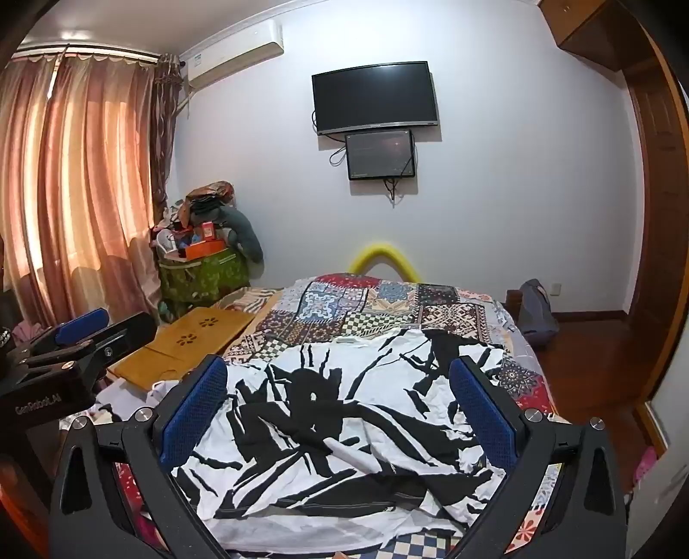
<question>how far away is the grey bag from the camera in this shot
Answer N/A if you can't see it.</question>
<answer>around 4.1ft</answer>
